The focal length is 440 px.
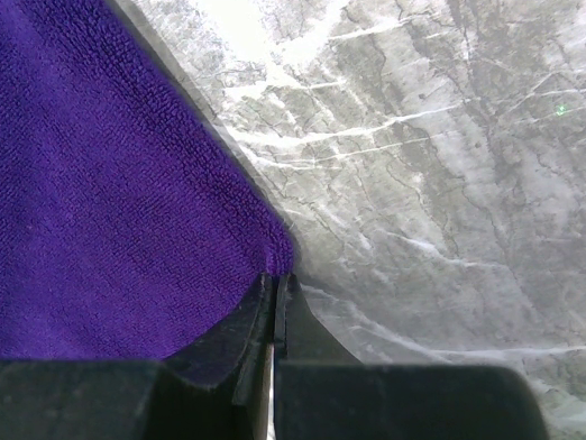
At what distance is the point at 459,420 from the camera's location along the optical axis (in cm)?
3.1

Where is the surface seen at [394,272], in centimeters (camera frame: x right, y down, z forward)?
(3.1, 1.6, 13.6)

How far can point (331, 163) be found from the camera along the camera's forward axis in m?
0.128

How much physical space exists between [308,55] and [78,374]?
10.3 cm

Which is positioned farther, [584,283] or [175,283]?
[175,283]

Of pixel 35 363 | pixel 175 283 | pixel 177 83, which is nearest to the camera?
pixel 35 363

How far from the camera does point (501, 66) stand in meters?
0.105

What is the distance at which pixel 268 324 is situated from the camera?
10.2 cm

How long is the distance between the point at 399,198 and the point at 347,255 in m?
0.025

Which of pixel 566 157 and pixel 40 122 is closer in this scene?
pixel 566 157

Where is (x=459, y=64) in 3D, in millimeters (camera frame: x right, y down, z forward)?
(40, -38, 107)

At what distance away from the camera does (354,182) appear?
5.04 inches

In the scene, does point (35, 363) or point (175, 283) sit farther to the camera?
point (175, 283)

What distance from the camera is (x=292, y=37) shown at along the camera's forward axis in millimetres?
117

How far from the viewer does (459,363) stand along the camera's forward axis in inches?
5.58

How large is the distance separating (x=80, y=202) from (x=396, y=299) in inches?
4.59

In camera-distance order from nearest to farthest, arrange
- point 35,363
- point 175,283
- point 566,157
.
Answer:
point 35,363
point 566,157
point 175,283

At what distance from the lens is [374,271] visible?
0.452 feet

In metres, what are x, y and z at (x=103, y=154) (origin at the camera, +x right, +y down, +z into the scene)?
(-0.064, -0.022, 0.148)

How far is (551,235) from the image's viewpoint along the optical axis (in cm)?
11.7

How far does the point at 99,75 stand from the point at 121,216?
4.8cm

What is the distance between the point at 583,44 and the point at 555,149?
2.4 centimetres

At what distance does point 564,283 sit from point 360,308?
2.33 inches
